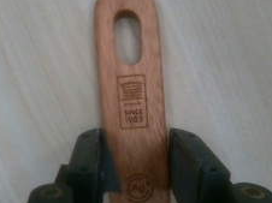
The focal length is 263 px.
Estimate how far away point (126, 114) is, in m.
0.10
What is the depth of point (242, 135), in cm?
11.4
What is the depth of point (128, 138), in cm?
10.1
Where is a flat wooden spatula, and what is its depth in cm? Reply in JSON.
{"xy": [134, 126], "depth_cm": 10.4}
